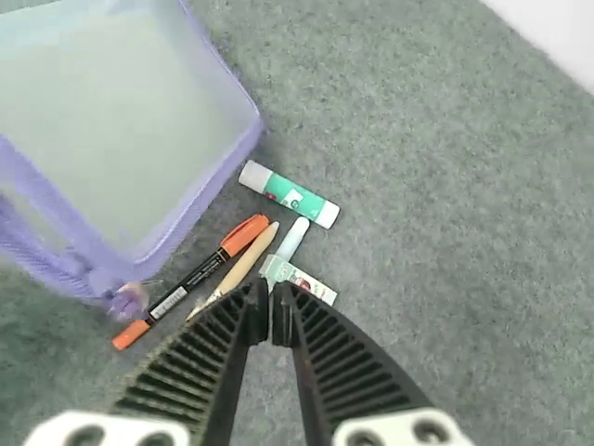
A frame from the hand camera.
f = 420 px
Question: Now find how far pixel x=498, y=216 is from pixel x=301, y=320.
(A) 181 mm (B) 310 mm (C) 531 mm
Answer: (B) 310 mm

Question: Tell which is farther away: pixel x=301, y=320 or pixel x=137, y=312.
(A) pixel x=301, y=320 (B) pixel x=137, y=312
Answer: (B) pixel x=137, y=312

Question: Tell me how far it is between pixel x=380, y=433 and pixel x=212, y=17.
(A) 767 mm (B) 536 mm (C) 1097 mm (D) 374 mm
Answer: (D) 374 mm

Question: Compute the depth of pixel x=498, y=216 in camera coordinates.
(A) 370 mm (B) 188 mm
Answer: (A) 370 mm

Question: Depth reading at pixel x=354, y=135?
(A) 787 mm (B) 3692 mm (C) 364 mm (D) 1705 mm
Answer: (C) 364 mm

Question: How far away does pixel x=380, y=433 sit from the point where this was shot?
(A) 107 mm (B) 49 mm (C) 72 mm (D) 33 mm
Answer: (C) 72 mm

